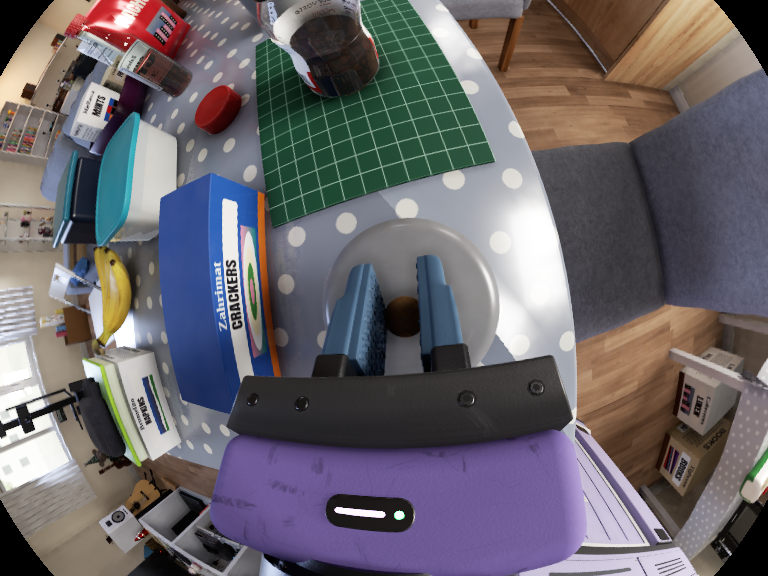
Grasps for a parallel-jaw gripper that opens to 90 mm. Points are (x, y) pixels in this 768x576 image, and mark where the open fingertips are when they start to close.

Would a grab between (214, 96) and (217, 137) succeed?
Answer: Yes

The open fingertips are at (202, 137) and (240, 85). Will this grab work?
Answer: Yes

